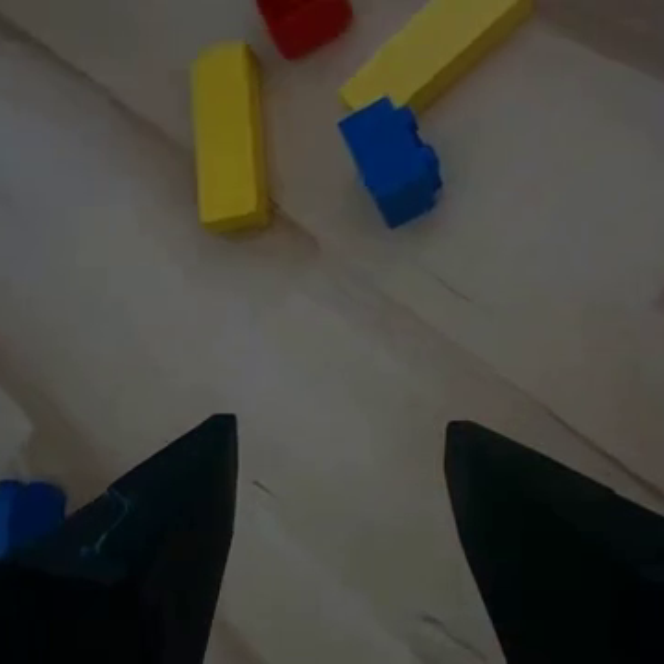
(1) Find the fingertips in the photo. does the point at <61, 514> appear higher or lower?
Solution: lower
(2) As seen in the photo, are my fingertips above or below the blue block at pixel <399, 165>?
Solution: below
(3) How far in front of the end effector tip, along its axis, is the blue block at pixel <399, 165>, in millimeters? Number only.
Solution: 104
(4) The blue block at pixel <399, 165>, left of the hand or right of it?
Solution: right
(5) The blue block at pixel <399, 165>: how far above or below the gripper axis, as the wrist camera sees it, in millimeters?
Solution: up: 39
